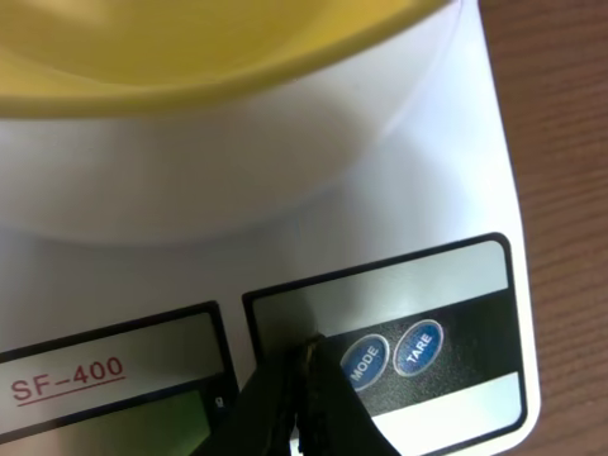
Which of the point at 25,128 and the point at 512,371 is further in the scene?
the point at 512,371

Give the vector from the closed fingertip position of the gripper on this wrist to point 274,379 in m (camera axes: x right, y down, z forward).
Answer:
(-0.004, -0.005, -0.018)

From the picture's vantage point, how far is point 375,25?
91 mm

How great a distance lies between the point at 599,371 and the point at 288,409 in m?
0.112

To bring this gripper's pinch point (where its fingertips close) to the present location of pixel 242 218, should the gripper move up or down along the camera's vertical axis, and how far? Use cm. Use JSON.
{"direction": "up", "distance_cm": 3.6}

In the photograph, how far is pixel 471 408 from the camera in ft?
0.352

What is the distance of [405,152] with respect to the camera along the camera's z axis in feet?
0.318

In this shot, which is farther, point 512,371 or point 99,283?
point 512,371

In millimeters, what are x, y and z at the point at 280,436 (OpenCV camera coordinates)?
(-4, 39, 77)

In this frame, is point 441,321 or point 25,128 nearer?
point 25,128

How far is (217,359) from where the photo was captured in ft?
0.302

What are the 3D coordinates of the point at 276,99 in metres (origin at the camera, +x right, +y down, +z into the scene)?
(-0.006, -0.027, 0.087)

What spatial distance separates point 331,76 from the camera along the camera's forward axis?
8.9cm

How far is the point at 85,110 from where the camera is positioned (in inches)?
3.14

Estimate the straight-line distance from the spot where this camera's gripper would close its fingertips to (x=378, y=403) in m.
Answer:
0.023

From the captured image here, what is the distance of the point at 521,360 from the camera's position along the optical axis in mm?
108

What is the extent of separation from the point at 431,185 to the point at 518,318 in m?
0.043

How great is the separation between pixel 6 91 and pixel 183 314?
56 mm

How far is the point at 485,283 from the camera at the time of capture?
104 millimetres

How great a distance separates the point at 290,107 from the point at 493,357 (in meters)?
0.081

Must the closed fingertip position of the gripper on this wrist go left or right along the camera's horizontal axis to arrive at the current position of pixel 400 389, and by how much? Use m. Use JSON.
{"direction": "right", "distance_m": 0.026}

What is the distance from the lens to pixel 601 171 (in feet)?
0.438

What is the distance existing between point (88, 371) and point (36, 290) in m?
0.020

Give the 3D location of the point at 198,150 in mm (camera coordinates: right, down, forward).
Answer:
(-22, -16, 85)
